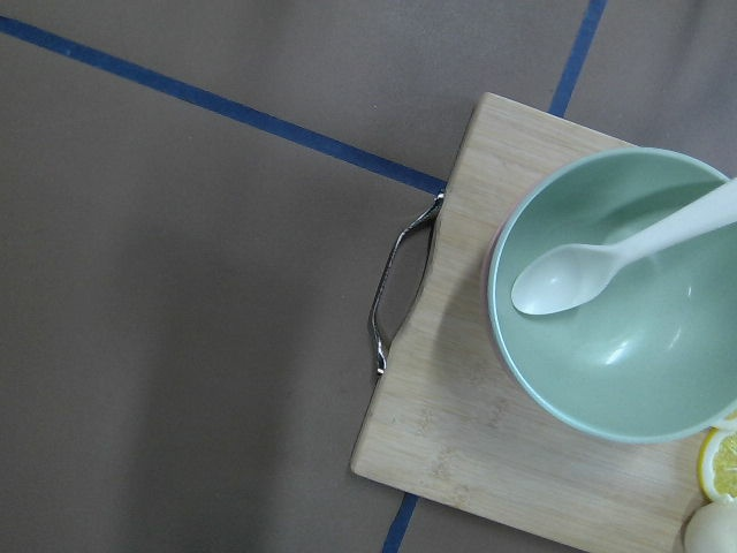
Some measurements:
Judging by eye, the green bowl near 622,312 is 11.7 inches from the camera.
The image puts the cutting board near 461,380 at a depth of 12.4 inches.
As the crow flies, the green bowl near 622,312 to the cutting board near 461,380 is 3.9 inches.
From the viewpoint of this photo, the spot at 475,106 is 12.6 inches away.
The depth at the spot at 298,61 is 12.5 inches.
